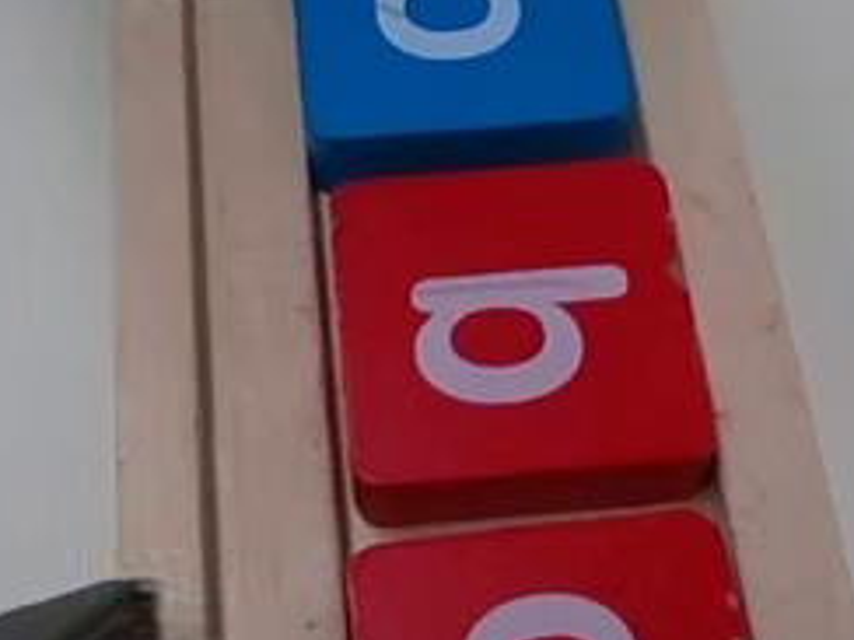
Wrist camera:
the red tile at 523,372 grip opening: 2.9 centimeters
